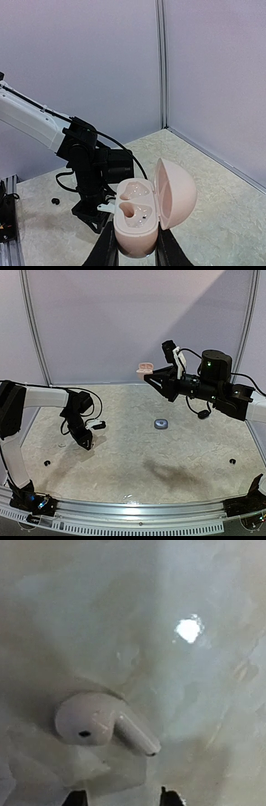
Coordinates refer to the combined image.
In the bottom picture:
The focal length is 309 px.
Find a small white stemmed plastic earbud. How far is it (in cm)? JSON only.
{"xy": [104, 723], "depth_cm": 7.7}
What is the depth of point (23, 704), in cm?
8.2
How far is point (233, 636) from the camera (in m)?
0.088
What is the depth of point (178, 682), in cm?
9.0
